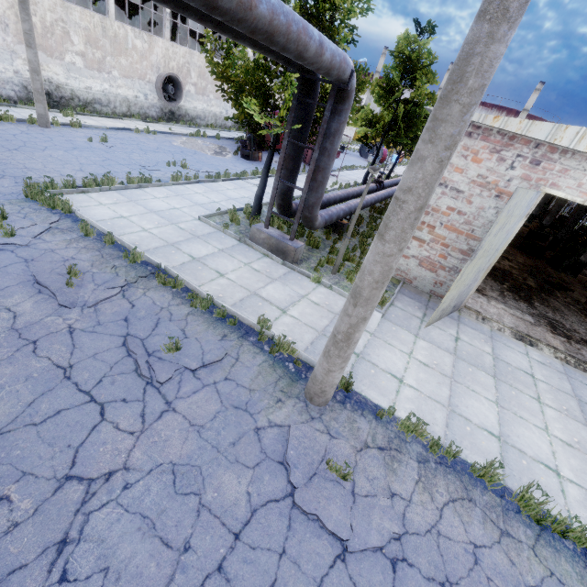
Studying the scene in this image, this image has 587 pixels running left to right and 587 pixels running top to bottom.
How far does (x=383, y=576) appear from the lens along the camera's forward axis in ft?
11.2

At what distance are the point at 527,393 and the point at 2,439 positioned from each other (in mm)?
9779

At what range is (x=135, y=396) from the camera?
441cm

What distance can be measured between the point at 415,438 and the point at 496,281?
10.9m

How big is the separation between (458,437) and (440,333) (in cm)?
343

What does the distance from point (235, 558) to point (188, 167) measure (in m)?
15.6

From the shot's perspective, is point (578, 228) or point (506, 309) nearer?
point (506, 309)

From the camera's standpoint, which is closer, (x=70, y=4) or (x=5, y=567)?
(x=5, y=567)

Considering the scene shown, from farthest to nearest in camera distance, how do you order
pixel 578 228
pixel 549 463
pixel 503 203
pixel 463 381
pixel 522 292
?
pixel 578 228 > pixel 522 292 > pixel 503 203 > pixel 463 381 > pixel 549 463

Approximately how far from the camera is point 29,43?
12.6 meters

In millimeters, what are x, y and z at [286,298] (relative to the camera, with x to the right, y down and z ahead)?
(-177, 130, 7566)

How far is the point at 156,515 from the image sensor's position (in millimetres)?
3332

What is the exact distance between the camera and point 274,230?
9.63m

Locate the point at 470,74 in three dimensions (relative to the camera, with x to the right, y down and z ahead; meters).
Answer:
(1.59, -1.97, 2.64)

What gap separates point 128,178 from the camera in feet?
35.7

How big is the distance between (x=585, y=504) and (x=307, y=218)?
8.60 meters

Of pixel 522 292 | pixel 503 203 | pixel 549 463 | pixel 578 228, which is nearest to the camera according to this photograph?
pixel 549 463

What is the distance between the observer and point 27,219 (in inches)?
295

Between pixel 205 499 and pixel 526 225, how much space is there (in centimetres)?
3587

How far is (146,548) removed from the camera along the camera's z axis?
308 centimetres

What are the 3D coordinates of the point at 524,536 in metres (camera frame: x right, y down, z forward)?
(3.32, 3.49, 4.22)

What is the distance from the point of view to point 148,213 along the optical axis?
31.6ft

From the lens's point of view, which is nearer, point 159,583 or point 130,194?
point 159,583
